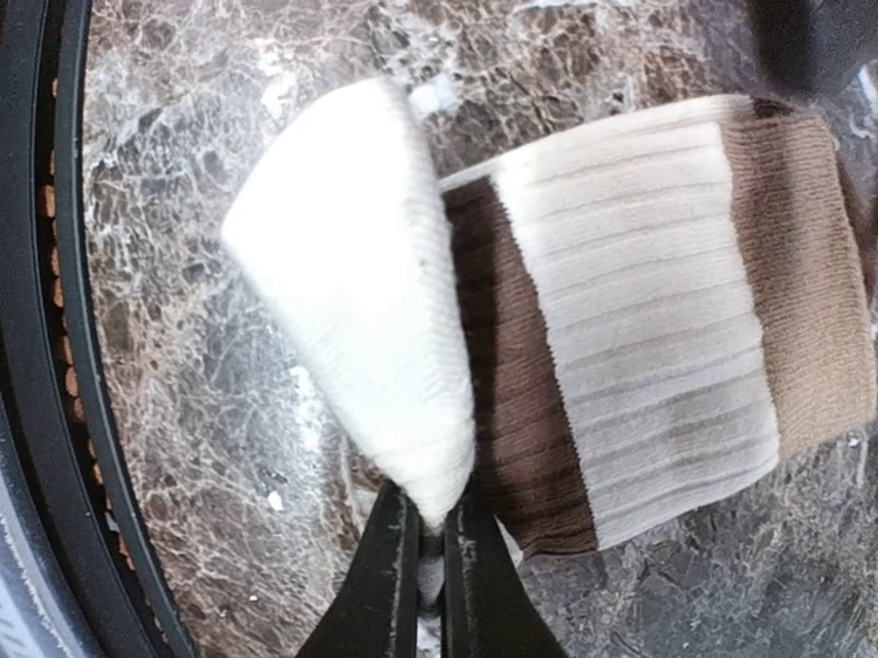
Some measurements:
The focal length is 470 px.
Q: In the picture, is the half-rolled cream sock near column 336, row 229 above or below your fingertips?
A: above
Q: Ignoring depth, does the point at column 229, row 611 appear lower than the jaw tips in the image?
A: yes
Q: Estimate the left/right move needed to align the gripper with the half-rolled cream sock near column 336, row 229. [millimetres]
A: left 12
